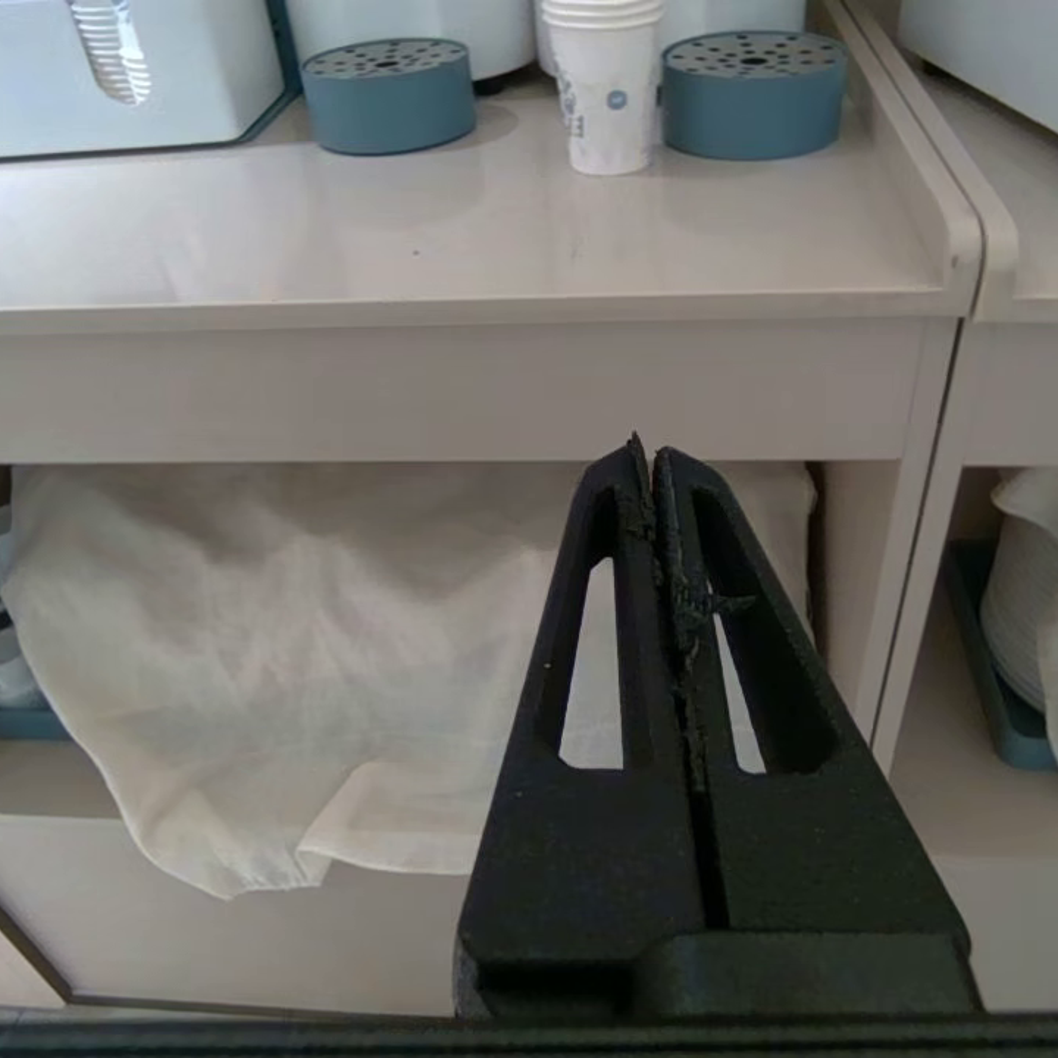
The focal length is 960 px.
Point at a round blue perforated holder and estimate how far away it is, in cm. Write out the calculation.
Location: (387, 85)
Opposite edges: (311, 109), (470, 83)
Size in the image = √((470 − 311)² + (109 − 83)²) = 161 px
True size ≈ 11.1 cm
Depth = focal length × true size ÷ size in the image = 960 × 11.1 ÷ 161 = 66.2 cm
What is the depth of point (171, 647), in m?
0.816
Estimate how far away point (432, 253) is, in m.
0.520
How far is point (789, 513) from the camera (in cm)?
78.2
